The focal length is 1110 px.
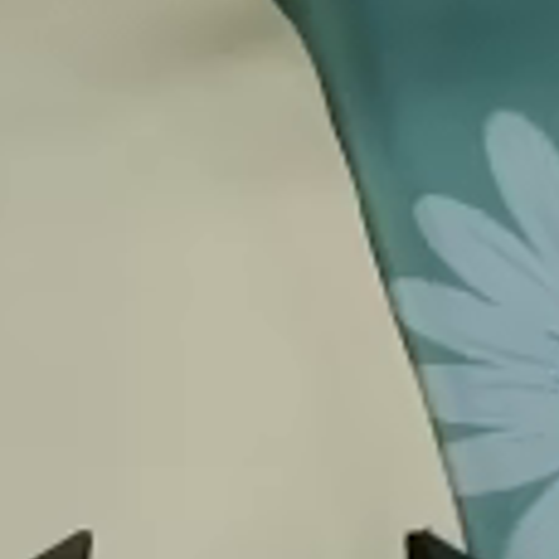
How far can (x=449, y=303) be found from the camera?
23.6 centimetres

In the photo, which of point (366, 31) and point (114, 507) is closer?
point (366, 31)

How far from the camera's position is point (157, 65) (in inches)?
9.60

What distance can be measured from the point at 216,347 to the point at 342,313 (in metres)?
0.035

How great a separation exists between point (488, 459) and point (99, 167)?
11.1 centimetres

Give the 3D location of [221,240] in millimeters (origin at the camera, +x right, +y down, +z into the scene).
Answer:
(-13, -9, 253)

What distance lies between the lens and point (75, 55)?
0.831 feet

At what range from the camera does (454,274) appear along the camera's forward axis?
23.3cm

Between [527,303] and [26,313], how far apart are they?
13.1 centimetres

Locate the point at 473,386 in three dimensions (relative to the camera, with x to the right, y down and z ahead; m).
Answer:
(0.042, 0.023, 0.242)

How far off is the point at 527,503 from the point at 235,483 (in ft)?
0.238

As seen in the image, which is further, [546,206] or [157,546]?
[157,546]

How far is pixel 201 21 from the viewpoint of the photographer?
0.771ft

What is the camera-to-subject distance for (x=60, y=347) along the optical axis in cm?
28.7

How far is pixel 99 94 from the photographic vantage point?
0.253 meters

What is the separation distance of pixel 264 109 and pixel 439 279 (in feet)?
0.167

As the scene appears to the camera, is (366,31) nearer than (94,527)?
Yes

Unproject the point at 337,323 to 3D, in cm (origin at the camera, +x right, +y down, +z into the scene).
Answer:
(1.3, 1.0, 24.9)

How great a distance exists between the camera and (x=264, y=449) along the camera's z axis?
27.0 cm

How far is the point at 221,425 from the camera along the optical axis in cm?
27.3

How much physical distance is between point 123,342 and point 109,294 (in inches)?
0.52
